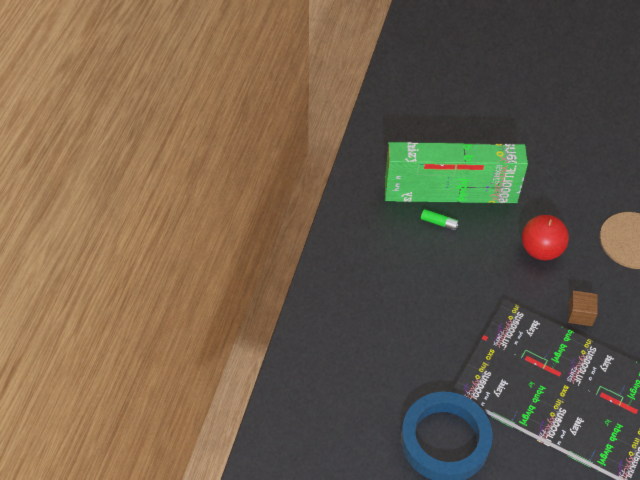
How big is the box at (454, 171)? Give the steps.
Actual size ≈ 18.7 cm
Edges: (386, 171), (524, 173)
Apparent size = √((524 − 386)² + (173 − 171)²) = 138 px
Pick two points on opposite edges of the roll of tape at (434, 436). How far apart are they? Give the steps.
Actual size ≈ 10.6 cm
Edges: (401, 436), (491, 436)
Apparent size = 491 − 401 = 90 px
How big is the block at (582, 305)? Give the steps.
Actual size ≈ 4.1 cm
Edges: (581, 324), (583, 292)
Apparent size = √((583 − 581)² + (324 − 292)²) = 32 px
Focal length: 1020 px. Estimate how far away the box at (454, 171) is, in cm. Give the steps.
Distance = focal length × actual size ÷ apparent size = 1020 × 18.7 ÷ 138 = 138.2 cm
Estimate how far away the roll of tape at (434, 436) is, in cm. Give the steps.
Distance = focal length × actual size ÷ apparent size = 1020 × 10.6 ÷ 90 = 120.1 cm
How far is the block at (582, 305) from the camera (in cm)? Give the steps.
Distance = focal length × actual size ÷ apparent size = 1020 × 4.1 ÷ 32 = 130.7 cm
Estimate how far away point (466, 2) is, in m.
1.682
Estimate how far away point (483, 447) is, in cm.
119.2
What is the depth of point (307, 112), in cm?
238.7
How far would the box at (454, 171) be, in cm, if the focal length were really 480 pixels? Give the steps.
Distance = focal length × actual size ÷ apparent size = 480 × 18.7 ÷ 138 = 65.0 cm
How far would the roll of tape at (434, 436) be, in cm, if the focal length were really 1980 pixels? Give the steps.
Distance = focal length × actual size ÷ apparent size = 1980 × 10.6 ÷ 90 = 233.2 cm
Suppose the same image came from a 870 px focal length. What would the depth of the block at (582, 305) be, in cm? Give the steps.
Distance = focal length × actual size ÷ apparent size = 870 × 4.1 ÷ 32 = 111.5 cm
